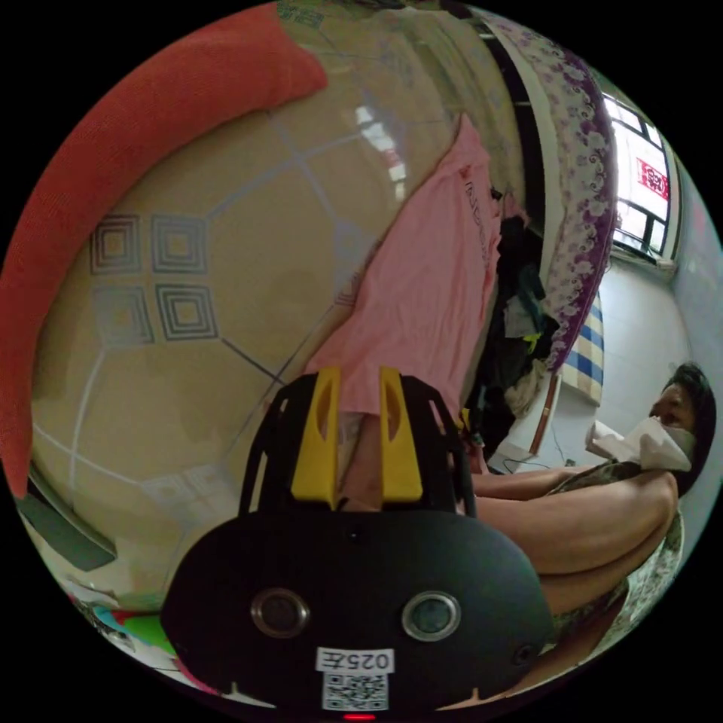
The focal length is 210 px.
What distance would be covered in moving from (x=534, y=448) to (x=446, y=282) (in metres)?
1.54

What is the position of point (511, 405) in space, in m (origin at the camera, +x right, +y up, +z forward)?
(0.936, -0.226, 1.141)

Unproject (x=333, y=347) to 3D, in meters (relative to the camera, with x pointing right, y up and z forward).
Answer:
(-0.029, 0.021, 0.204)

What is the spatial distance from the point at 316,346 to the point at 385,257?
128mm

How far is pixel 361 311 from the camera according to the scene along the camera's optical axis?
21.9 centimetres

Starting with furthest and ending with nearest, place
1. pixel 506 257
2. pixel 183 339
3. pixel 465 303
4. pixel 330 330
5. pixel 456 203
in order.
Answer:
pixel 506 257, pixel 465 303, pixel 456 203, pixel 330 330, pixel 183 339

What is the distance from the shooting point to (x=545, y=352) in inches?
47.26

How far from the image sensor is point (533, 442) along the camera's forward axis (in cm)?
119.4

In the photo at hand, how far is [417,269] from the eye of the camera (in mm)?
278

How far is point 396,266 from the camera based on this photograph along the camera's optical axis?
0.24m

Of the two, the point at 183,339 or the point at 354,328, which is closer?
the point at 183,339

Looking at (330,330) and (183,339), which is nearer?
(183,339)

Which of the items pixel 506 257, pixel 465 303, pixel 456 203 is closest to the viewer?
pixel 456 203

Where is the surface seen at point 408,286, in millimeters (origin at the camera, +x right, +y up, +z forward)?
(62, 113, 275)

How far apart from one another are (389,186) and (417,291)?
0.496ft

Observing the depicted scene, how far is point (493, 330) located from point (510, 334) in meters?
0.12

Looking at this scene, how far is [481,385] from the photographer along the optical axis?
1.02 m

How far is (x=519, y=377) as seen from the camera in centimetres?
117.0

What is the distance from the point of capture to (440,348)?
0.45 m

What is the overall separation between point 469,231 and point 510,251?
58.8 cm

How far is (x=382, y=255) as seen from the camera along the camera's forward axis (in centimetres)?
21.6

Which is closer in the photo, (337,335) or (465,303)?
(337,335)

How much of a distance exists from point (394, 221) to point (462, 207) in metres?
0.25
